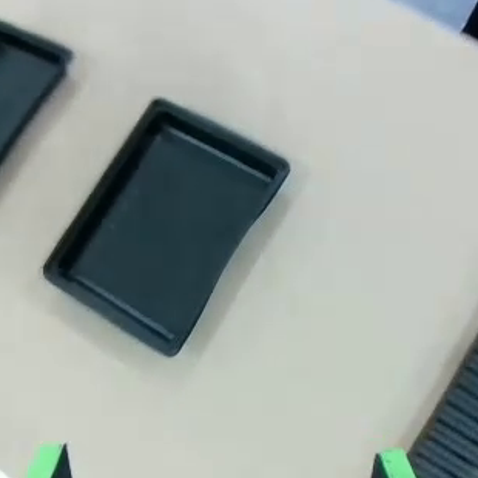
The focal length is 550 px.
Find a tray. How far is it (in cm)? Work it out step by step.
Pixel: (145, 250)
Edges: (106, 317), (221, 129)
Size in the image = √((221 − 106)² + (317 − 129)²) = 220 px
Actual size ≈ 18.7 cm
Depth = focal length × actual size ÷ size in the image = 550 × 18.7 ÷ 220 = 46.8 cm
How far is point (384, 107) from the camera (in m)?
0.465
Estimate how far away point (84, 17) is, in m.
0.522
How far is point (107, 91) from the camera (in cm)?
50.6
